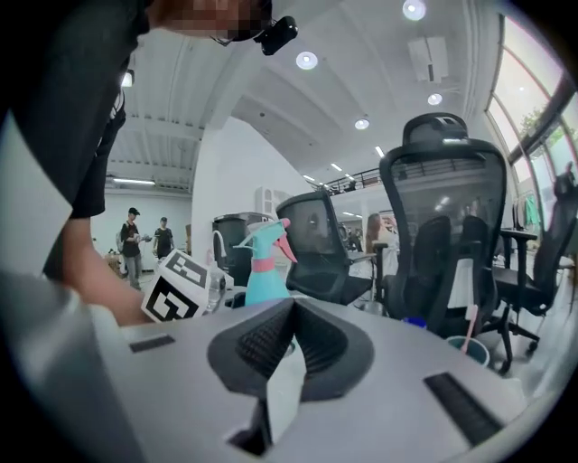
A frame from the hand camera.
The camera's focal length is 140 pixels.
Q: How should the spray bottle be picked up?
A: Grip its body, avoiding the trigger, and keep it upright.
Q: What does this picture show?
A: A wide-angle gripper camera view of a bright open indoor space with several black mesh office chairs, a teal spray bottle, a person leaning in at the left and other people in the background.
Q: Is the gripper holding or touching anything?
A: The gripper doesn't appear to be holding anything.
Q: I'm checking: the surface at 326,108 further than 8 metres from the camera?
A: nope
